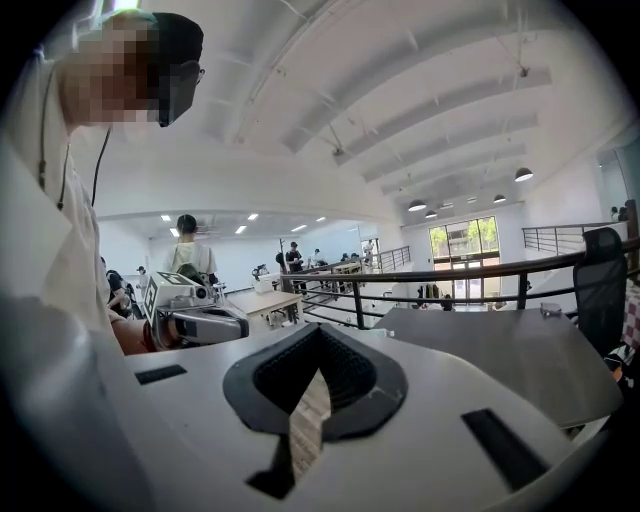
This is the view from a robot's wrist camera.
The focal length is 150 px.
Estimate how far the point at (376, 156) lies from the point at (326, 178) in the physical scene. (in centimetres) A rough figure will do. 121 cm or so.
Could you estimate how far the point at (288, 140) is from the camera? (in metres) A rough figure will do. 2.25 m from the camera.
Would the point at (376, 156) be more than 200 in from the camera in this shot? No.
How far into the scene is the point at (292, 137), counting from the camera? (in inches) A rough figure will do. About 87 in.
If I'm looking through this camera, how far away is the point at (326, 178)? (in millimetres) Maybe 3116 mm.
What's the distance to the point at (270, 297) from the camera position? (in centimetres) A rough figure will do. It's 216 cm away.
